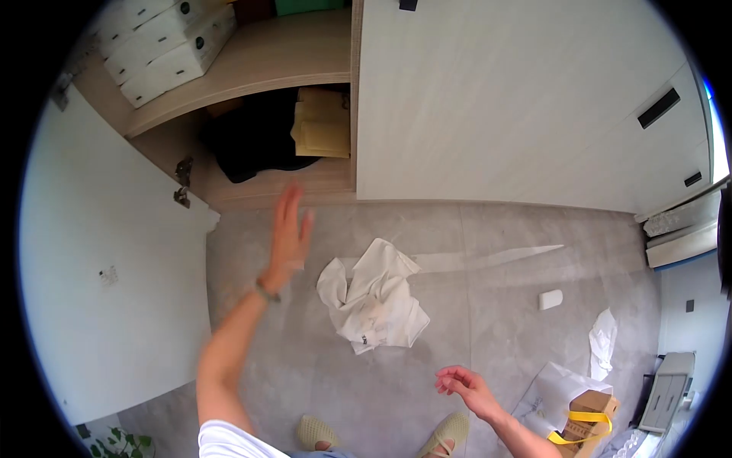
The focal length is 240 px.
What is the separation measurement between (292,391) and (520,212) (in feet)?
2.69

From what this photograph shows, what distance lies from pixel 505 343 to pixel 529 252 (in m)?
0.28

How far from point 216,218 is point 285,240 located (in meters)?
0.33

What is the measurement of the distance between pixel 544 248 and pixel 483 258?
25.8cm

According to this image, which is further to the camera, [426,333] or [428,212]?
[428,212]

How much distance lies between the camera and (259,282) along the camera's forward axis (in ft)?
1.13

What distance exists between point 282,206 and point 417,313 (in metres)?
0.38

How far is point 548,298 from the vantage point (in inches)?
21.88

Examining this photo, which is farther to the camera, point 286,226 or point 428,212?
point 428,212

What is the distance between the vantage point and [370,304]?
50.9cm

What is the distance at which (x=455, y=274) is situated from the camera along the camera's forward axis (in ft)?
1.89

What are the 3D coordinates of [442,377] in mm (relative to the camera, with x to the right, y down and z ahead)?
(122, 261, 386)

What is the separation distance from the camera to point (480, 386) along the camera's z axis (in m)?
0.33

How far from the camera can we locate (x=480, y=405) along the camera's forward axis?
11.73 inches

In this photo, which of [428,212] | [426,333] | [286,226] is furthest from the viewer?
[428,212]

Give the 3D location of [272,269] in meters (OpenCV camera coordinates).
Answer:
(-0.178, 0.047, 0.365)

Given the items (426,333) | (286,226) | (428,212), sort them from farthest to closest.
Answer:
(428,212) → (426,333) → (286,226)

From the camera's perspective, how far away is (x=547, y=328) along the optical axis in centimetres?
56.4

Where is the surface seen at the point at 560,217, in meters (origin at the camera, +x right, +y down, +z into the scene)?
(0.652, -0.087, 0.653)

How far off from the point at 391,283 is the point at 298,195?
0.28 meters

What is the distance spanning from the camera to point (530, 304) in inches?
22.95

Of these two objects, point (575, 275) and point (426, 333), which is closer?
point (426, 333)

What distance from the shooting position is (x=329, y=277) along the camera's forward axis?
21.18 inches
